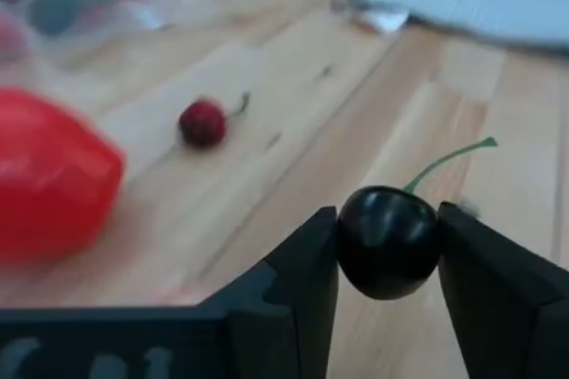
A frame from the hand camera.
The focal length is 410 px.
Operator: Based on this photo, what's the distance between the tiny red cherry at (202, 123) and the small dark cherry at (384, 263), in cm? Answer in JSON.
Robot: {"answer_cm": 13.3}
Operator: Hey, which is nearer the camera, the small dark cherry at (384, 263) or the tiny red cherry at (202, 123)? Answer in JSON.
Robot: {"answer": "small dark cherry"}
Operator: Determine whether the tiny red cherry at (202, 123) is narrower than 4.7 cm. Answer in JSON.
Robot: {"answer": true}
